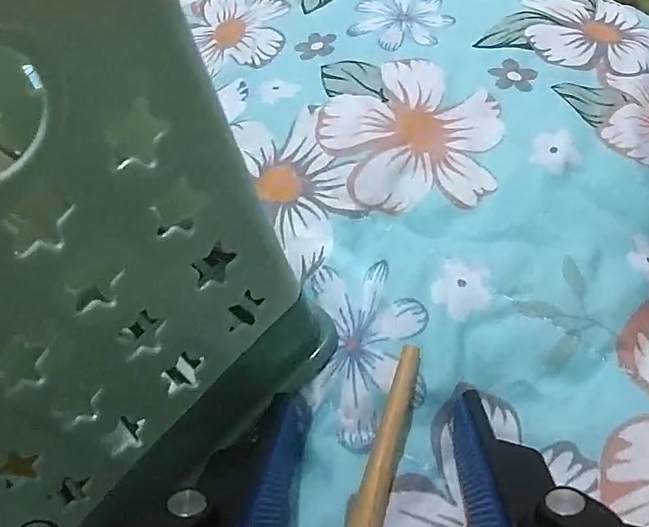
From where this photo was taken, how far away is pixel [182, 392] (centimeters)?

10.5 cm

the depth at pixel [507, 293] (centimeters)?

13.0 cm

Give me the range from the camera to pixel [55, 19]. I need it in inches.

2.0 in

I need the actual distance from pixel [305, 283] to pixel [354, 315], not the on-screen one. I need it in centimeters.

1.8 cm

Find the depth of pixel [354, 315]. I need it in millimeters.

137 mm

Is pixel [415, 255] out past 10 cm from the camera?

yes

